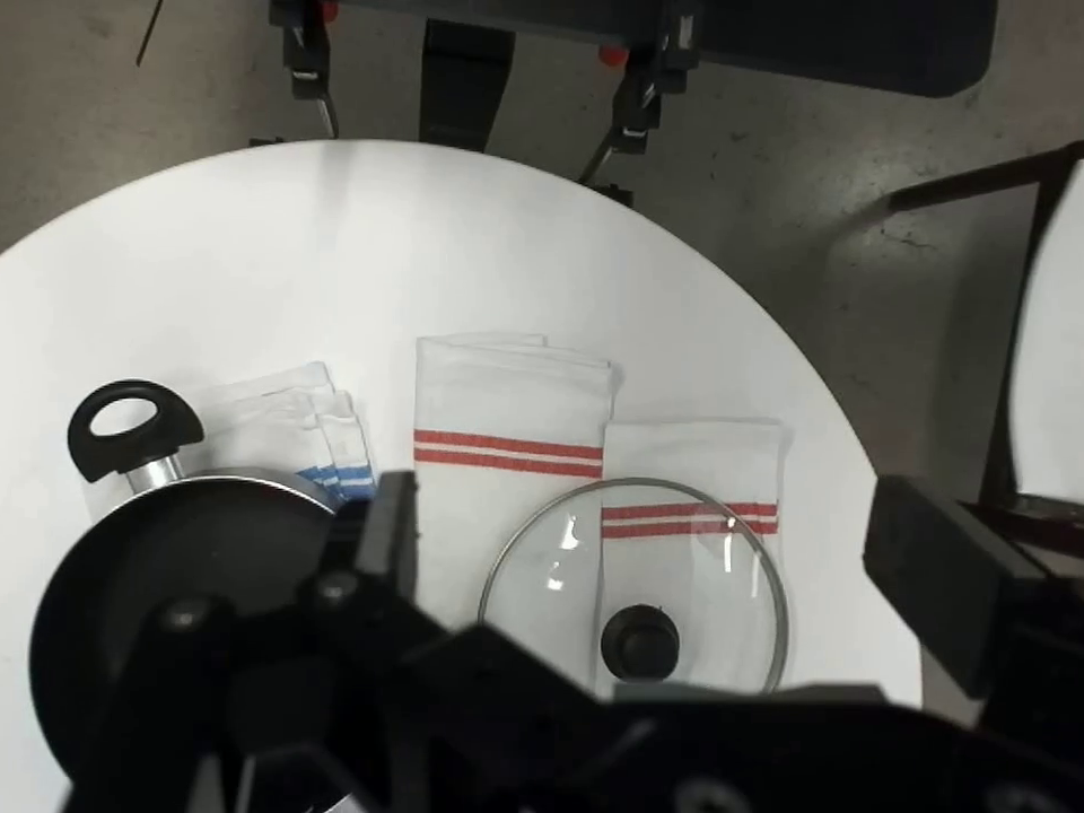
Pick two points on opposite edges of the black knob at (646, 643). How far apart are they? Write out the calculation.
True size ≈ 5.9 cm
Endpoints: (601, 643), (679, 643)
Size in the image = 679 − 601 = 78 px
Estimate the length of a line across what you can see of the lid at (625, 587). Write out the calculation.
True size ≈ 23.9 cm
Endpoints: (484, 593), (780, 581)
Size in the image = √((780 − 484)² + (593 − 581)²) = 296 px
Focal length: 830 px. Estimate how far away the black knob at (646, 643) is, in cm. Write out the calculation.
Distance from the camera = focal length × true size / size in the image = 830 × 5.9 / 78 = 62.8 cm
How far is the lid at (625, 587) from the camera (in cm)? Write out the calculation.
Distance from the camera = focal length × true size / size in the image = 830 × 23.9 / 296 = 67.0 cm
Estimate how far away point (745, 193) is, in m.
1.501
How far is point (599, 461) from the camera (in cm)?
65.6
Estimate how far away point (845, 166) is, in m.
1.511
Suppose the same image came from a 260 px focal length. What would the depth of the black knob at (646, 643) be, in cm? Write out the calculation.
Distance from the camera = focal length × true size / size in the image = 260 × 5.9 / 78 = 19.7 cm
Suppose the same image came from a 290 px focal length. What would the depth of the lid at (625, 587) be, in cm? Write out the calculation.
Distance from the camera = focal length × true size / size in the image = 290 × 23.9 / 296 = 23.4 cm
